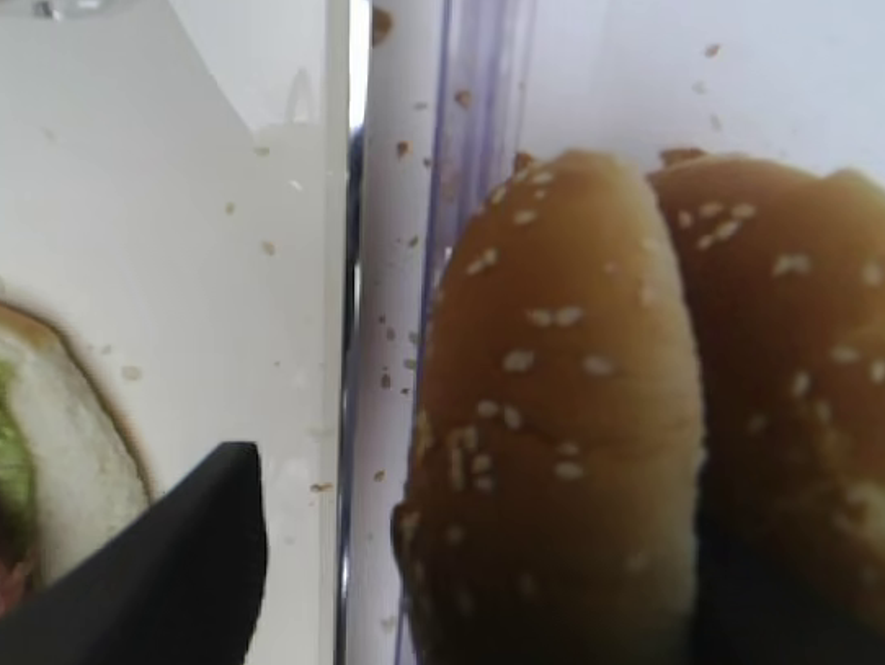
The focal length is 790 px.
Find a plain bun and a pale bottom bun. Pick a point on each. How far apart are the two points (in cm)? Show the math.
Plain bun: pixel (815, 285), depth ≈ 9.3 cm
Pale bottom bun: pixel (90, 489), depth ≈ 17.7 cm
Gap across the image ≈ 12.8 cm
Depth gap = 17.7 - 9.3 = 8.4 cm
Distance = √(gap across the image² + depth gap²) = √(12.8² + 8.4²) = 15.3 cm
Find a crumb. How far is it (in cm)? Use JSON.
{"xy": [381, 17], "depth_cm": 14.9}
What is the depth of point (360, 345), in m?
0.176
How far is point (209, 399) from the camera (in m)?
0.181
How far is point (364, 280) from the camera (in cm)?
16.9
